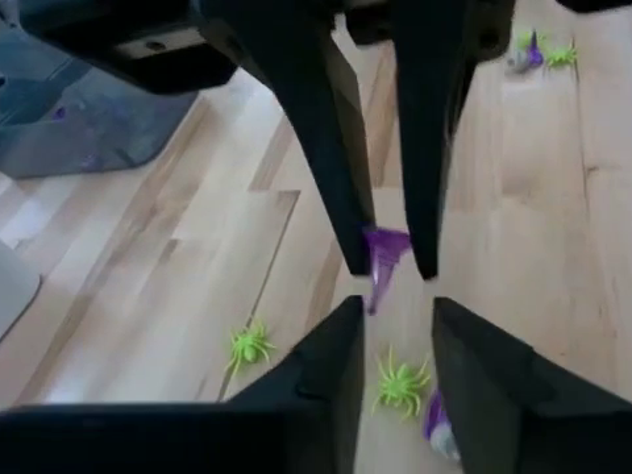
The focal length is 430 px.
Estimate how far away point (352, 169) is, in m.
0.110
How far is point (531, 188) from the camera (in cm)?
24.5
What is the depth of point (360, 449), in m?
0.180
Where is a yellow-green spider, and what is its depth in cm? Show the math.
Position in the image: (402, 382)
Edge pixels: (380, 379), (423, 388)
Size in the image = √((423 − 380)² + (388 − 379)²) = 44 px
True size ≈ 2.0 cm
Distance from the camera = focal length × true size ÷ size in the image = 430 × 2.0 ÷ 44 = 19.5 cm
